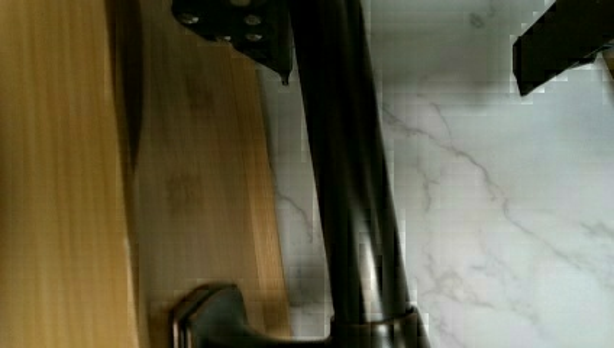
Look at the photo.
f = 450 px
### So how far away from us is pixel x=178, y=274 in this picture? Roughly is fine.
around 12 cm

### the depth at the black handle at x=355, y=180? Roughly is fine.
around 12 cm

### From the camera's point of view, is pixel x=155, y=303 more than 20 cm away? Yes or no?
no

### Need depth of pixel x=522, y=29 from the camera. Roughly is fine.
around 20 cm

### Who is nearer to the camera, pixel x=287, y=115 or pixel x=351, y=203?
pixel x=351, y=203

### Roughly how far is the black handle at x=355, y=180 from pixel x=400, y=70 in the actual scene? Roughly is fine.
around 11 cm

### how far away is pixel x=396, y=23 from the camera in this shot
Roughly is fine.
around 22 cm

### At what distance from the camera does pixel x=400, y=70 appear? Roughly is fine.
around 21 cm

